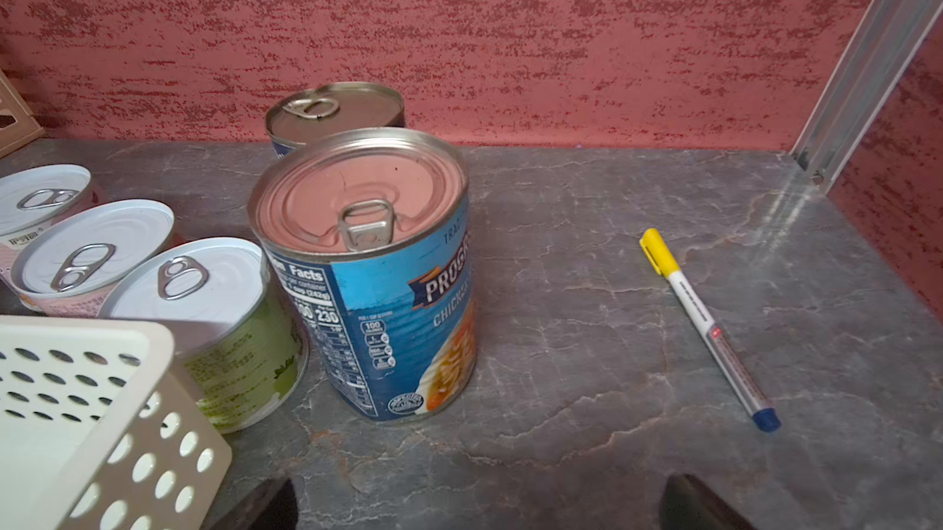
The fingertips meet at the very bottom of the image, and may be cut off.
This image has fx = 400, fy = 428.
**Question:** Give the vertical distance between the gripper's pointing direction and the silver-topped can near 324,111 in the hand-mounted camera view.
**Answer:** 6.6 cm up

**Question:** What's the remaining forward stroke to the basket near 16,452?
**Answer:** roughly 8.0 cm

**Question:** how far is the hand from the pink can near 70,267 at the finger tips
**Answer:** roughly 24.6 cm

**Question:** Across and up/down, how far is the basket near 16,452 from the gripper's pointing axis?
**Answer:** 23.8 cm left, 8.0 cm down

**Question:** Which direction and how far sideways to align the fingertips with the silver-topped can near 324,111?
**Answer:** 8.4 cm left

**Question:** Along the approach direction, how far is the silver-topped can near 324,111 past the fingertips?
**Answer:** roughly 17.1 cm

